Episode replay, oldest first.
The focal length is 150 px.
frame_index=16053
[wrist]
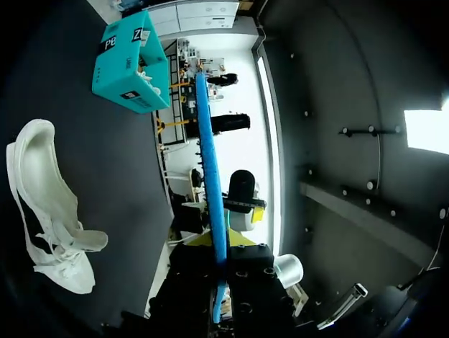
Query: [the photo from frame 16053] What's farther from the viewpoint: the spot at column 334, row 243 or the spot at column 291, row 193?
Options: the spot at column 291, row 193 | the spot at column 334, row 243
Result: the spot at column 291, row 193
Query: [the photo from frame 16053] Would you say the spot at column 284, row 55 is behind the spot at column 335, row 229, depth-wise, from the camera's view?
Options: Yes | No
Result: Yes
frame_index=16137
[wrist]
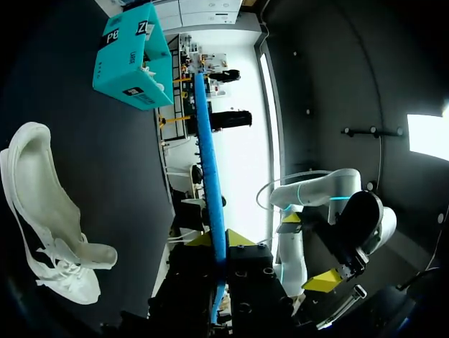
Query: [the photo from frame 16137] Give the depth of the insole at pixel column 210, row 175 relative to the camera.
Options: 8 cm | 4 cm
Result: 8 cm
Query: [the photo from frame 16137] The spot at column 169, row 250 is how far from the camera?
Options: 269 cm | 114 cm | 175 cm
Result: 269 cm
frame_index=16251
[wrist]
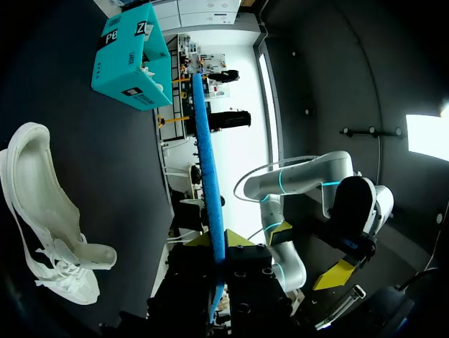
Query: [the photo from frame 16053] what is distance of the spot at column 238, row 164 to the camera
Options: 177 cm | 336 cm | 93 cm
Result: 336 cm
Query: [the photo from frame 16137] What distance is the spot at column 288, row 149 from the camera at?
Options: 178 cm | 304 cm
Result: 304 cm
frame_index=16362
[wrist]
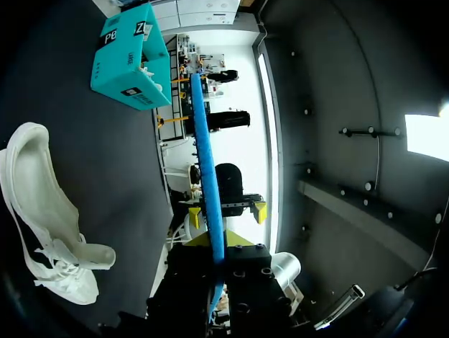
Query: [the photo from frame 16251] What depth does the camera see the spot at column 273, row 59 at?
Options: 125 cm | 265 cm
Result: 265 cm
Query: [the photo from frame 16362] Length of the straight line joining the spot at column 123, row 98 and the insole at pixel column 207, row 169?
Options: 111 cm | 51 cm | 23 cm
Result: 51 cm
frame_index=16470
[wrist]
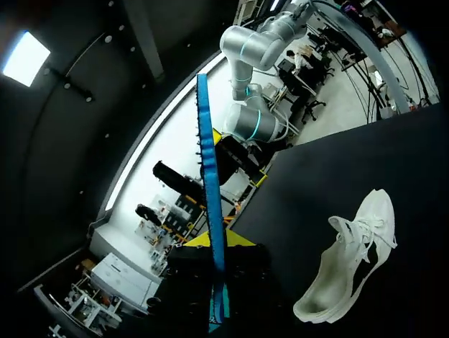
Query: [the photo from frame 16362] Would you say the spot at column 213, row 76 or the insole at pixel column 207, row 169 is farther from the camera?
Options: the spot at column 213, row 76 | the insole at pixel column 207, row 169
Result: the spot at column 213, row 76
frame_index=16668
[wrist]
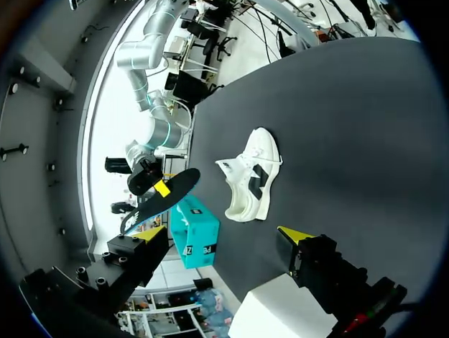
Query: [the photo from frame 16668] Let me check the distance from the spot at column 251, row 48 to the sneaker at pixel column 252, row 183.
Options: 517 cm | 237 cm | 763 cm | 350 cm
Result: 237 cm
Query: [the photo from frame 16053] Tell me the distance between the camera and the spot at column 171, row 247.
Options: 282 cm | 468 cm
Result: 282 cm
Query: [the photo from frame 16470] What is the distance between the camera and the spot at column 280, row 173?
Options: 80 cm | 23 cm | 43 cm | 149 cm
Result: 80 cm
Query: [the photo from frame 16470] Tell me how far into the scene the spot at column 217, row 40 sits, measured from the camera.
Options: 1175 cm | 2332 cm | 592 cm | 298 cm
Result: 298 cm
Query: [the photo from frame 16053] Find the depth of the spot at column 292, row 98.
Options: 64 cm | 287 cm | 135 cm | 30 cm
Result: 287 cm
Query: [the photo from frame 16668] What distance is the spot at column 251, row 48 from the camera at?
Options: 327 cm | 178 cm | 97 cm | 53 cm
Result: 178 cm
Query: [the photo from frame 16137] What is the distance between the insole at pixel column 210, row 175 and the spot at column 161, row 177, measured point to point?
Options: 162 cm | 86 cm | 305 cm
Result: 86 cm
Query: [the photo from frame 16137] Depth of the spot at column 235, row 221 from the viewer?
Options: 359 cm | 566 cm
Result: 359 cm
